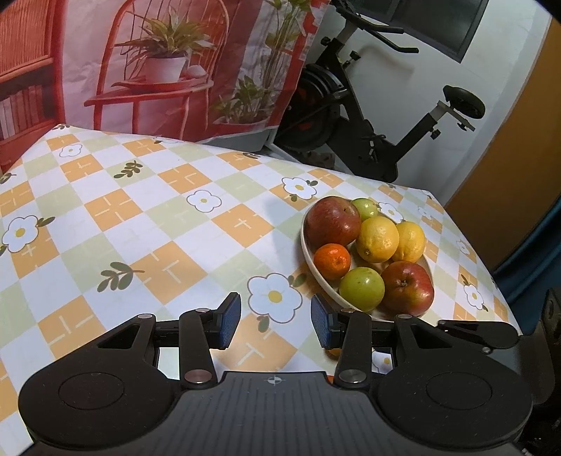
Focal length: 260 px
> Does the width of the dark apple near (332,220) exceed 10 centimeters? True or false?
false
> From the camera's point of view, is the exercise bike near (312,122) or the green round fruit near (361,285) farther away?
the exercise bike
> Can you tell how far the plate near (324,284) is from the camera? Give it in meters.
0.248 meters
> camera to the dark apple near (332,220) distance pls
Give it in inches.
10.8 inches
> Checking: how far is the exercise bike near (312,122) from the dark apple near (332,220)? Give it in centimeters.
115.5 centimeters
